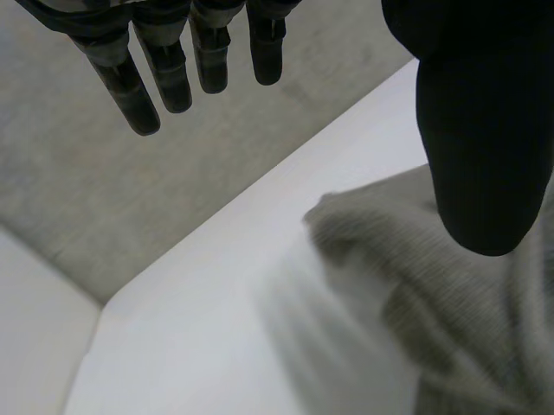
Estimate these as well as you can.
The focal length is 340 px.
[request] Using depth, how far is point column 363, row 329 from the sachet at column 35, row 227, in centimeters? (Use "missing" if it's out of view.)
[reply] missing
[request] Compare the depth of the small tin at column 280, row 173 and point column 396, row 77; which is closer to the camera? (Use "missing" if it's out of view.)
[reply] missing
[request] Say how far point column 216, row 315 is from point column 333, row 118. In centimeters, please.
[reply] Around 50.9 centimetres
[request] towel visible? True or false?
[reply] True
